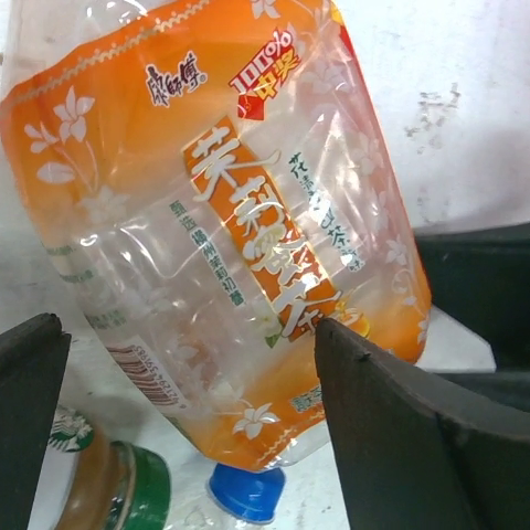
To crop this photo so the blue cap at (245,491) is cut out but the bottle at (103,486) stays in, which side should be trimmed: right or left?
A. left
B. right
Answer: B
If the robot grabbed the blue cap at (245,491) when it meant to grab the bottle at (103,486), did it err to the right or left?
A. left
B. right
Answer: B
